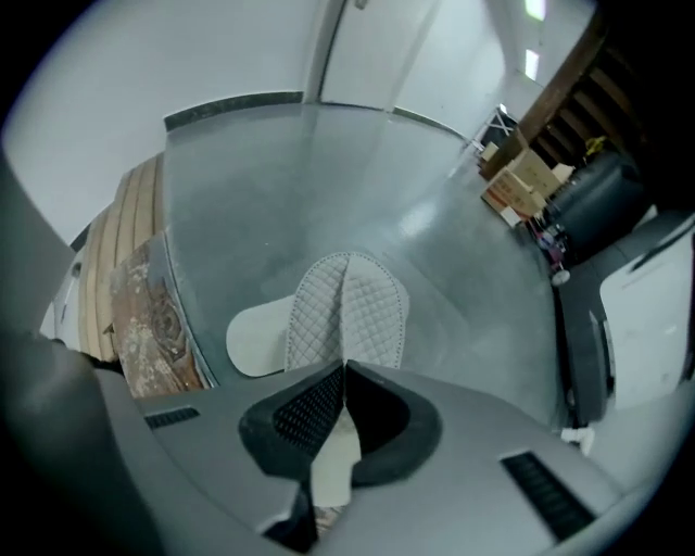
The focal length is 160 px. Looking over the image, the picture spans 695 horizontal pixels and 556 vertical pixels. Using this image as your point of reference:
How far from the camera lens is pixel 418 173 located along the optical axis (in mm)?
560

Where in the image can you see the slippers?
(348, 311)

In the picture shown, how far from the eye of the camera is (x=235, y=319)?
0.194 metres

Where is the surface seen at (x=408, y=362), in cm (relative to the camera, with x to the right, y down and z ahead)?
(9.8, 12.8, 23.3)

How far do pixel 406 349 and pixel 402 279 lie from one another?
125mm

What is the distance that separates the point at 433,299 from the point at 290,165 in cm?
48.1

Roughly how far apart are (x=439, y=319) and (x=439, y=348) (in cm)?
5.3

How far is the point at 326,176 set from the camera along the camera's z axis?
38.6cm

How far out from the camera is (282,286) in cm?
23.5

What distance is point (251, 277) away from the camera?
22.9cm

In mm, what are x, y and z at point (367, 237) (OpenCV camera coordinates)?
(42, -87, 322)

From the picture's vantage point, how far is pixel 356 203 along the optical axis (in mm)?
363

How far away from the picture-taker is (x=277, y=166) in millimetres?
364

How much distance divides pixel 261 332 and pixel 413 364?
230mm

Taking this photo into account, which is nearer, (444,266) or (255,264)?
(255,264)

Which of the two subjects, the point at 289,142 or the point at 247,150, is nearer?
the point at 247,150

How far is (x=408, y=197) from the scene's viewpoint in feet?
1.454

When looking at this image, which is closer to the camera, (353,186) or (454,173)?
(353,186)
